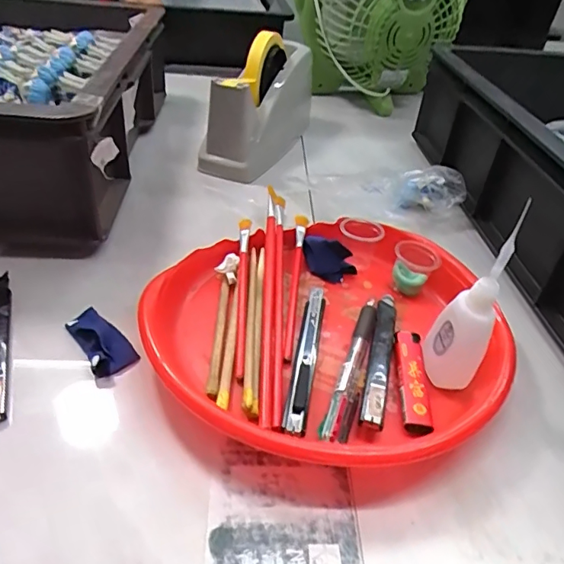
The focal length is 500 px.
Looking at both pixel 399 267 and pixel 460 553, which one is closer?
pixel 460 553

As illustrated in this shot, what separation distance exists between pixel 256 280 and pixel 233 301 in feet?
0.104

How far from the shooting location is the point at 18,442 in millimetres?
297

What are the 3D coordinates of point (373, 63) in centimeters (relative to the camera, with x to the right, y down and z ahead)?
(12.8, -30.4, 69.7)

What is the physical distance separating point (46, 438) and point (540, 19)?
3.110ft

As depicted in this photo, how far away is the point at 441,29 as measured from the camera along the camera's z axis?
0.681 metres

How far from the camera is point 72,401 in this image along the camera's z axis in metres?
0.319

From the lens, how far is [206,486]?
0.914 feet

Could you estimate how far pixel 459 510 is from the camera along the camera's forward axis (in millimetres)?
282

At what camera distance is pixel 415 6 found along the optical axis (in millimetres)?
646

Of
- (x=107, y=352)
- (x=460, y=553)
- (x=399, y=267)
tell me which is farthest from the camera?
(x=399, y=267)

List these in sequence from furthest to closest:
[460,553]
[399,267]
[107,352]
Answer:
[399,267] → [107,352] → [460,553]

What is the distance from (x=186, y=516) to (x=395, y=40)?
63.6 centimetres

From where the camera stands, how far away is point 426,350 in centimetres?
35.0

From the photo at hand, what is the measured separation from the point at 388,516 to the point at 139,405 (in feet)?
0.537

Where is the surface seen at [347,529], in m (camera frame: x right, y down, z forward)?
(0.035, 0.133, 0.269)

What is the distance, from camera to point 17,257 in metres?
0.427

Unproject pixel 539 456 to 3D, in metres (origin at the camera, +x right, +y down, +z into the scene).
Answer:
(0.161, 0.109, 0.312)

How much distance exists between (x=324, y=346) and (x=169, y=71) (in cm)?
64.3

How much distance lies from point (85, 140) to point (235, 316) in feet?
0.567

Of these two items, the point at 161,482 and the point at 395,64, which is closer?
the point at 161,482

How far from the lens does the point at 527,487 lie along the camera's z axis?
0.296 m

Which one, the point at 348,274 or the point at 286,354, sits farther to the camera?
the point at 348,274
